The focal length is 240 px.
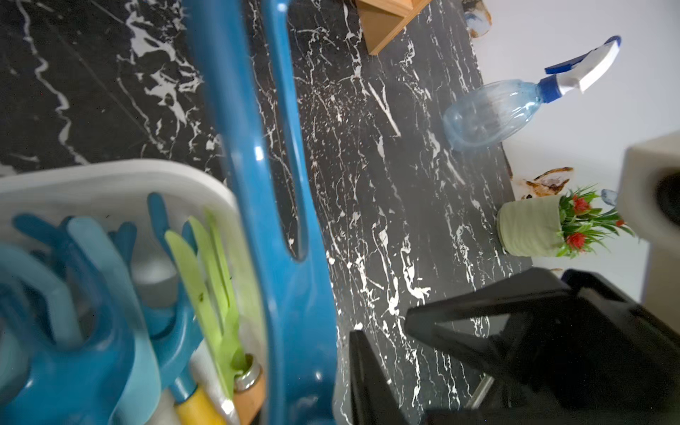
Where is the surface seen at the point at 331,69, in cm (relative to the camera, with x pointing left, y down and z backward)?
(0.2, -15.0, -27.6)

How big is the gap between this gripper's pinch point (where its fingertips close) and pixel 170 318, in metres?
0.105

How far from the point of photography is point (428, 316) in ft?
0.448

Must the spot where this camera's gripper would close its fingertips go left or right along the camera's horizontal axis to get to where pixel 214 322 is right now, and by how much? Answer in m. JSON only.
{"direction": "left", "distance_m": 0.063}

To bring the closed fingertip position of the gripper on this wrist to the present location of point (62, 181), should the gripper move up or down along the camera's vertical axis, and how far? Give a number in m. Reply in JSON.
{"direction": "up", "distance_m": 0.061}

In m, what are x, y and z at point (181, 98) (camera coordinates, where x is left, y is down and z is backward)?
(0.118, -0.080, -0.186)

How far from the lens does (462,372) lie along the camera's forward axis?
332 mm

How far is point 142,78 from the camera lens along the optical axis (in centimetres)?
17.3

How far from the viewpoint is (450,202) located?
1.230 ft

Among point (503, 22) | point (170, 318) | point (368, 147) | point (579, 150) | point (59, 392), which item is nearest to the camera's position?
point (59, 392)

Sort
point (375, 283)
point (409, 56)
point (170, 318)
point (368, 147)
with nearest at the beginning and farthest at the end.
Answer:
point (170, 318) < point (375, 283) < point (368, 147) < point (409, 56)

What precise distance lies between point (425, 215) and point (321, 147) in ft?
0.587

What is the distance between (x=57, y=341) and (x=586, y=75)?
485 millimetres

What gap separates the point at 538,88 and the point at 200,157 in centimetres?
40.4

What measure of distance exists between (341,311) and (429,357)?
0.151 metres

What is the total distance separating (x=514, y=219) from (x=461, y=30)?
37.3 centimetres

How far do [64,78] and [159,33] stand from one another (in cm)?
7.0

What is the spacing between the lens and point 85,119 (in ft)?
0.502

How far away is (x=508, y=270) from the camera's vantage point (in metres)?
0.454

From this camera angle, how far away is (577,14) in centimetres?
42.6

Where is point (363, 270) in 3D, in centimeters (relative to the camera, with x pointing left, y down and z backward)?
(-3.4, 6.5, -26.1)

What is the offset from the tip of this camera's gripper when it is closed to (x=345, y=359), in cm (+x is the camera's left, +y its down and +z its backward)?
(-1.2, 8.9, -13.8)

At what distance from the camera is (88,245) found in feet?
0.370

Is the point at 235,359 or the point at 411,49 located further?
the point at 411,49

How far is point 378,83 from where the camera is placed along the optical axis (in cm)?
31.9

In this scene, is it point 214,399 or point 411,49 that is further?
point 411,49

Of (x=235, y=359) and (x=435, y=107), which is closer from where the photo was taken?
(x=235, y=359)
